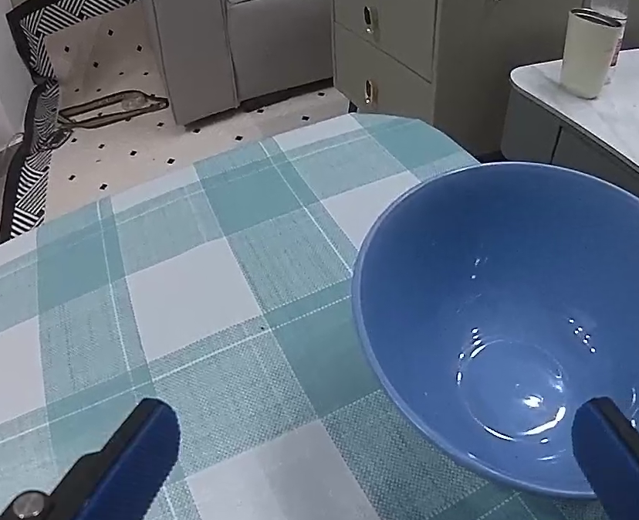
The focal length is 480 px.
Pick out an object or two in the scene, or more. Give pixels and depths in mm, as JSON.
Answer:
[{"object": "checked table", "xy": [72, 338], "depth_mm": 278}]

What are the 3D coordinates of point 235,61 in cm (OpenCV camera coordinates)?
(-23.7, -53.4, 119.4)

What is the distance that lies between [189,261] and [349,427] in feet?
0.52

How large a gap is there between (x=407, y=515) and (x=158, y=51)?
48.56 inches

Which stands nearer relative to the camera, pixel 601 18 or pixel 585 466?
pixel 585 466

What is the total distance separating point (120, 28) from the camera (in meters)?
1.62

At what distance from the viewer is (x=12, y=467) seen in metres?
0.22

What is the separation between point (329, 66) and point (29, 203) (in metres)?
0.95

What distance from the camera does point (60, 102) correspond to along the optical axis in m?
1.57

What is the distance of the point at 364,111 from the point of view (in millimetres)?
1053

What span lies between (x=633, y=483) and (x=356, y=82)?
105.8cm

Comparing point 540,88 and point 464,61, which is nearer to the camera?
point 540,88

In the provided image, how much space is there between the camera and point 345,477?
21.0cm

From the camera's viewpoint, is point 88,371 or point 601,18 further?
point 601,18

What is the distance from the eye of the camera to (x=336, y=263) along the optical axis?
30.4 centimetres

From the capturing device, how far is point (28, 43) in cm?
145.2

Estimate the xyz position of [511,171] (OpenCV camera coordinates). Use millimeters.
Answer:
(96, -45, 223)

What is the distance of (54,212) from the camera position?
3.602 ft
